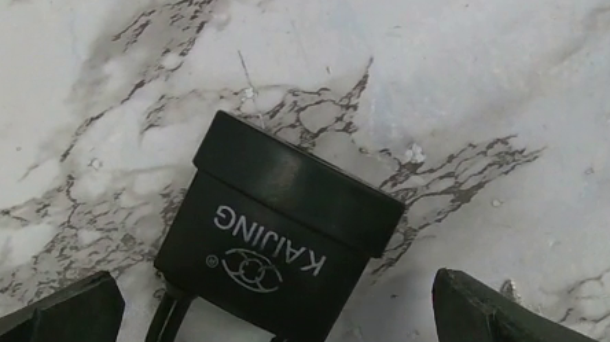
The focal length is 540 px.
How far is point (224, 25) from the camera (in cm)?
16.3
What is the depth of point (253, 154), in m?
0.139
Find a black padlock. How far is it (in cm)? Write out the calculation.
Pixel: (274, 236)
Edges: (162, 244), (330, 328)
Size in pixels = sqrt((330 - 162)**2 + (328 - 244)**2) = 188 px
True size ~ 5.1 cm
Distance = focal length * true size / size in pixels = 540 * 5.1 / 188 = 14.6 cm
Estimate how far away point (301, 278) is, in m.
0.142
